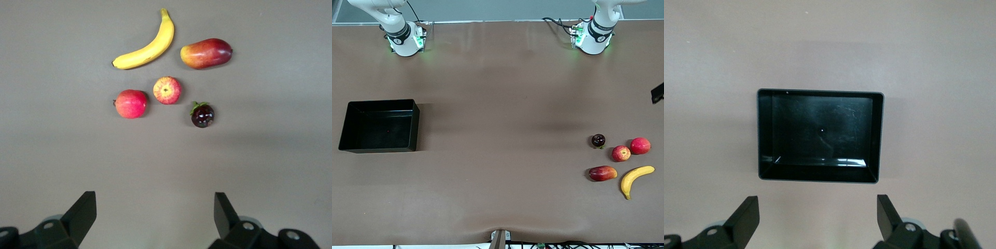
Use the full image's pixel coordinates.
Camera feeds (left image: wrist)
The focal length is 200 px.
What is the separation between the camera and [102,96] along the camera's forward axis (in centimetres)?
57.3

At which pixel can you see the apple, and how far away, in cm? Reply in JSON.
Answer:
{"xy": [167, 90], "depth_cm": 48.5}

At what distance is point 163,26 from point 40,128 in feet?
1.563

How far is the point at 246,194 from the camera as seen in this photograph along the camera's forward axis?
586mm

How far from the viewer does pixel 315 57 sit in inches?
19.17

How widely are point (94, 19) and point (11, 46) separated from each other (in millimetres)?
263

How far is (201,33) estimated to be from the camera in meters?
0.507

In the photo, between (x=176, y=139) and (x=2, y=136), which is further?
(x=2, y=136)

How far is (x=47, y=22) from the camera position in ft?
1.788

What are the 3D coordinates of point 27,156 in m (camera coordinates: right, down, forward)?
(-0.453, 0.096, 0.646)

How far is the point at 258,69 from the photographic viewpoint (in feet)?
1.665

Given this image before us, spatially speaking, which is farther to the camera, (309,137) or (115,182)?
(115,182)

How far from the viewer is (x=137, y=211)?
64.4 centimetres

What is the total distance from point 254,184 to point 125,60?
1.612 ft

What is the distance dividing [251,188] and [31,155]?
2.266 feet

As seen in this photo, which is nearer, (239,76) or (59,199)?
(239,76)

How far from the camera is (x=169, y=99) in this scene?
489 millimetres

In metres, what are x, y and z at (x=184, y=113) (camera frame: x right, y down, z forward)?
(0.046, -0.037, 0.555)
